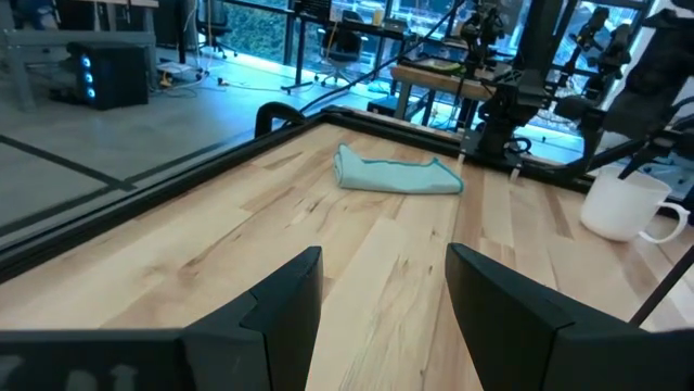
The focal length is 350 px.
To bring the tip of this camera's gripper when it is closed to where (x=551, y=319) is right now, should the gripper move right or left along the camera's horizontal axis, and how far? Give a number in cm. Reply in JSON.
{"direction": "right", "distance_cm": 2.5}

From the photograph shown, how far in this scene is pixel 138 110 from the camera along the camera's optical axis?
113.59 inches

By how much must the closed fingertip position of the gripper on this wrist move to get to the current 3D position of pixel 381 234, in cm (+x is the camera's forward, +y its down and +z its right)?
(32.1, 2.4, 2.7)

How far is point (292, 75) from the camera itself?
4625 mm

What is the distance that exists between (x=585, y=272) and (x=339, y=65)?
169.15 inches

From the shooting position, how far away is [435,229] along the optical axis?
1.513ft

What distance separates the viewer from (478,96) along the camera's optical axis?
1805 millimetres

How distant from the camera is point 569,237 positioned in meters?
0.508

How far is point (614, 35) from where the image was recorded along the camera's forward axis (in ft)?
5.208

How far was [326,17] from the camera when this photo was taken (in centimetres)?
354.7

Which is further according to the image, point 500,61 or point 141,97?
point 141,97

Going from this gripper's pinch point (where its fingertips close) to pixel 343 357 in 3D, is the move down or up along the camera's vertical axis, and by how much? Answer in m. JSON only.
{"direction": "down", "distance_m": 0.102}

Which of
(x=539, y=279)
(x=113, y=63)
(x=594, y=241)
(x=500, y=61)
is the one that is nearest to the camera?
(x=539, y=279)

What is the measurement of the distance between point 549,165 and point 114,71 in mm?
3128

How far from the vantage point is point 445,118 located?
10.335ft

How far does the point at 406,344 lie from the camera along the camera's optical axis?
0.947ft

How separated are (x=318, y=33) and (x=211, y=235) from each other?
14.314 ft

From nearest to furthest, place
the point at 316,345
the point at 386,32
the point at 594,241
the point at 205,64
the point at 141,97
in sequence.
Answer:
the point at 316,345 < the point at 594,241 < the point at 141,97 < the point at 386,32 < the point at 205,64

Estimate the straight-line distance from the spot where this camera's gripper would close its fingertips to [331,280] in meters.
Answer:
0.241

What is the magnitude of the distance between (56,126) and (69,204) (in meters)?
1.109

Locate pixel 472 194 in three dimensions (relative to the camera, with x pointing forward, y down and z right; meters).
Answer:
(0.583, -0.007, 0.202)

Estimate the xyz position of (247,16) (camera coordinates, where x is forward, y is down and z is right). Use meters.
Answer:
(4.495, -2.345, -1.325)

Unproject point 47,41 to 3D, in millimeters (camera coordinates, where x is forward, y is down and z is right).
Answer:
(2442, -1103, -2131)

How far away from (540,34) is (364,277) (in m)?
0.551

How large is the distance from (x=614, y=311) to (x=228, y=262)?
16.06 inches

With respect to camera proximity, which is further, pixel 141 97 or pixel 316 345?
pixel 141 97

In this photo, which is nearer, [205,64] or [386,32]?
[386,32]
